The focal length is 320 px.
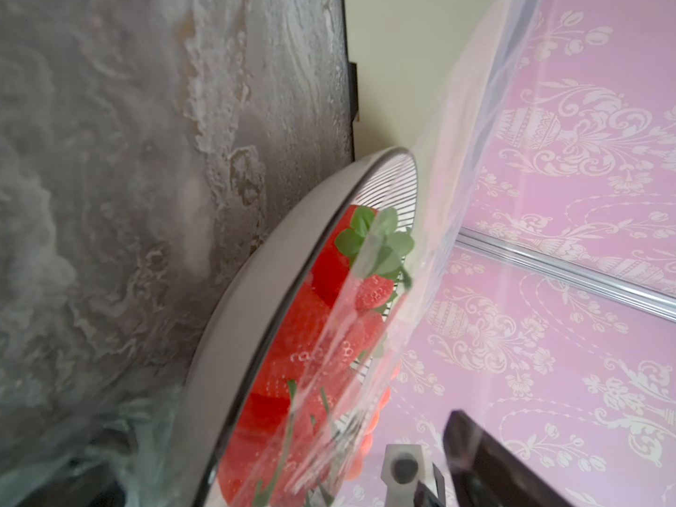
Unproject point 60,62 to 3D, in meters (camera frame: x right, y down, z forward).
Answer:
(-0.048, -0.031, 0.047)

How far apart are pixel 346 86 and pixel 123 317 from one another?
0.434 feet

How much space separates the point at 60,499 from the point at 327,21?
0.153m

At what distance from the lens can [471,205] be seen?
0.781m

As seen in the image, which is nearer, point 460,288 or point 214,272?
point 214,272

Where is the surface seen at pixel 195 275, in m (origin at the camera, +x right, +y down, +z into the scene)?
(-0.046, 0.007, 0.095)

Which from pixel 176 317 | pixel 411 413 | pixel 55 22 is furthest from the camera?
pixel 411 413

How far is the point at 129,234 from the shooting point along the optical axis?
0.070m

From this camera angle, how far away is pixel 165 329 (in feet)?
0.298

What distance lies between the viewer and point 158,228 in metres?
0.077

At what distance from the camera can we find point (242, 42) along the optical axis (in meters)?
0.083

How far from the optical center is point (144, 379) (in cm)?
8.9

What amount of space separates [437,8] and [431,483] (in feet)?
0.890

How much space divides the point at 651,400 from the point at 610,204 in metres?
0.370

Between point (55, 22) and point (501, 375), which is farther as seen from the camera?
point (501, 375)

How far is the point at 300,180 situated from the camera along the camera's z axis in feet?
0.461

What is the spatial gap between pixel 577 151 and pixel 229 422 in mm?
680

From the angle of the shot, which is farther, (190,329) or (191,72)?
(190,329)

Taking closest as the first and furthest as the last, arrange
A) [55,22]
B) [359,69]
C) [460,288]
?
[55,22] < [359,69] < [460,288]

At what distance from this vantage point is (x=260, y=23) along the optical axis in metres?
0.088

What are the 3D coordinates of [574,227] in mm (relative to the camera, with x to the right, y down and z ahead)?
(465, -49, 712)

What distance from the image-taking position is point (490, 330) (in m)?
0.783

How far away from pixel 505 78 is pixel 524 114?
20.00 inches
